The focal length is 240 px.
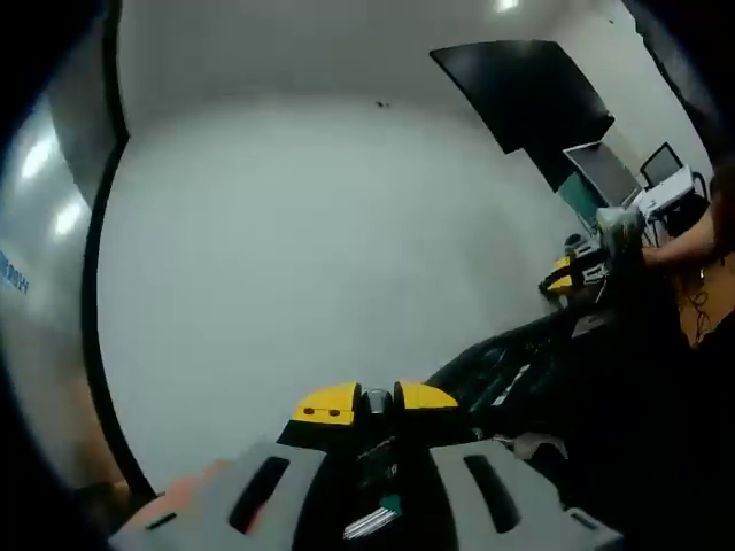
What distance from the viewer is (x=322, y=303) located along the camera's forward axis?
72.6 cm

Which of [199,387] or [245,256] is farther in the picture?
[245,256]

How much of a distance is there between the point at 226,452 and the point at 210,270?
53.0 cm

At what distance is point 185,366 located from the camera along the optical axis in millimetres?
477

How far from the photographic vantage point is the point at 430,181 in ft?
4.04

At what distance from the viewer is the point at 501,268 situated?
1.17 meters

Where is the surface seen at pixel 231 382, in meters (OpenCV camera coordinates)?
(-0.371, 0.283, 0.520)

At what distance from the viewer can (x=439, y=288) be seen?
0.93m

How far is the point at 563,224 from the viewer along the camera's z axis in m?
1.60

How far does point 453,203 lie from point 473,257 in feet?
1.09

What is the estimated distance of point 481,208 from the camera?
1.34m

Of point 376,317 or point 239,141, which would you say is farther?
point 239,141

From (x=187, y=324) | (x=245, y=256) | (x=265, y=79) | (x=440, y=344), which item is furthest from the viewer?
(x=265, y=79)

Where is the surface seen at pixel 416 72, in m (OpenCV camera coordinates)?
(0.334, -1.524, 1.332)

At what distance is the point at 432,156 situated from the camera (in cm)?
137.5

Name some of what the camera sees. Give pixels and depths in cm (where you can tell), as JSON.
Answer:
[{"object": "black toolbox", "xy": [505, 365]}, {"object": "white wall", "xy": [322, 230], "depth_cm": 83.8}, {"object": "dark screen", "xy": [528, 98]}, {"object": "small silver socket", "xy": [373, 400]}]

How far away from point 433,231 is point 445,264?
168 mm

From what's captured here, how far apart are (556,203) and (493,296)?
150.5 centimetres
